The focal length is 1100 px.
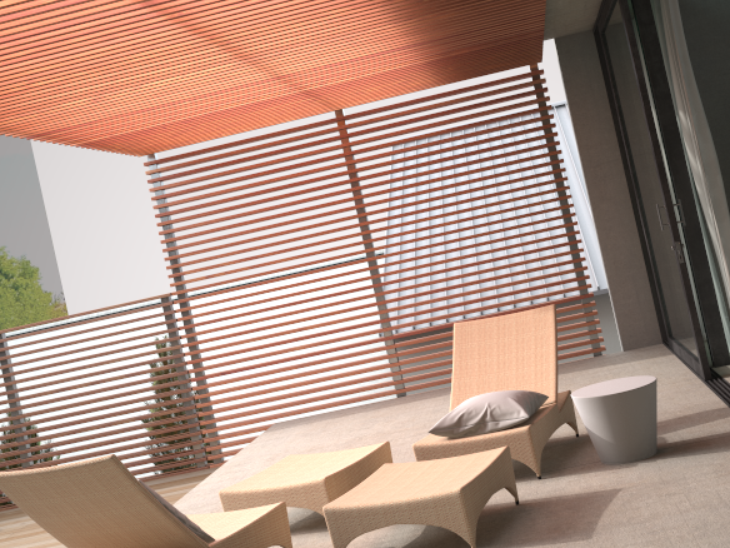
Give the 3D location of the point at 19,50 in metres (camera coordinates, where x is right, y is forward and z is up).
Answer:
(-1.75, 5.65, 1.13)

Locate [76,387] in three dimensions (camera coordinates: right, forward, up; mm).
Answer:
(-2807, 11009, -1099)

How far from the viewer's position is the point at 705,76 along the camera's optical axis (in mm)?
9905

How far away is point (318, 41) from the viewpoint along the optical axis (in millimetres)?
7000

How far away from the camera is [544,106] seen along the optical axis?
10.2 m

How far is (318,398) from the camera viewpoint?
1065cm

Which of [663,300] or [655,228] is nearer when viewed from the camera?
[655,228]

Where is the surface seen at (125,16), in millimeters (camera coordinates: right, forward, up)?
(-1172, 5441, 1262)

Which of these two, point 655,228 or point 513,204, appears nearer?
point 655,228

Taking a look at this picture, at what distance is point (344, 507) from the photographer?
16.8 feet

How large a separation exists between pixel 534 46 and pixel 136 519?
5.72 meters

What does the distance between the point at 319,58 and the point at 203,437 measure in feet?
17.7

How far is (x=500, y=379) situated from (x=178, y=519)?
2644 millimetres

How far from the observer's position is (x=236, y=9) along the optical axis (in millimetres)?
5722

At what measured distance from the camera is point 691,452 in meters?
5.80

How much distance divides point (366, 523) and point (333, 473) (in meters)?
0.87

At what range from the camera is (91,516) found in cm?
483

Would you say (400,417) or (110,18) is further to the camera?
(400,417)

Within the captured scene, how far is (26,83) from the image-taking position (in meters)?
6.47

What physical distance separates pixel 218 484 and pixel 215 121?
10.4 ft

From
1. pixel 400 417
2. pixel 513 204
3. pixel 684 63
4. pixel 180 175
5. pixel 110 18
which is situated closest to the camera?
pixel 110 18

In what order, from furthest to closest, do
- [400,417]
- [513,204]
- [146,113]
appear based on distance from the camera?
[513,204], [400,417], [146,113]

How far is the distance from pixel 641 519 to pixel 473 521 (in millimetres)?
739
